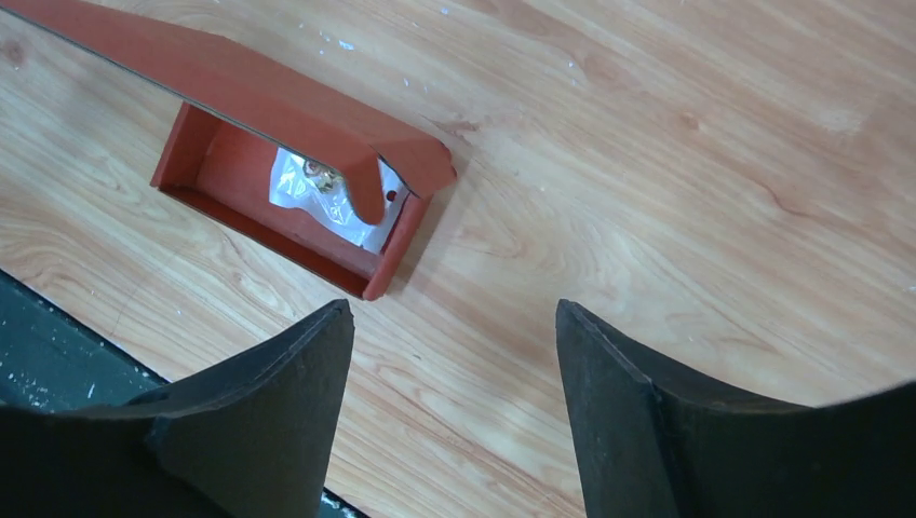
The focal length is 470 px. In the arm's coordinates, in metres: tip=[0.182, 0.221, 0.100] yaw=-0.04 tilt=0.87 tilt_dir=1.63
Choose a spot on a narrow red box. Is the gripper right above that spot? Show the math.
Narrow red box: at (258, 110)
Going straight down, the gripper lands at: (465, 288)
Error right in the picture ≈ -0.044 m
Error up in the picture ≈ 0.060 m
Picture right, in the arm's axes = (cos(yaw), sin(yaw)) = (cos(-0.04), sin(-0.04)) = (0.999, -0.040)
Picture up, in the arm's axes = (-sin(yaw), cos(yaw)) = (0.040, 0.999)
Move = error right * picture right + error up * picture up = -0.044 * (0.999, -0.040) + 0.060 * (0.040, 0.999) = (-0.042, 0.062) m
Target = tip + move = (0.182, 0.221) + (-0.042, 0.062) = (0.140, 0.283) m
Distance to move = sqrt((-0.042)^2 + 0.062^2) = 0.075 m
Lined up (within 0.02 m)? 0.075 >= 0.02, so no
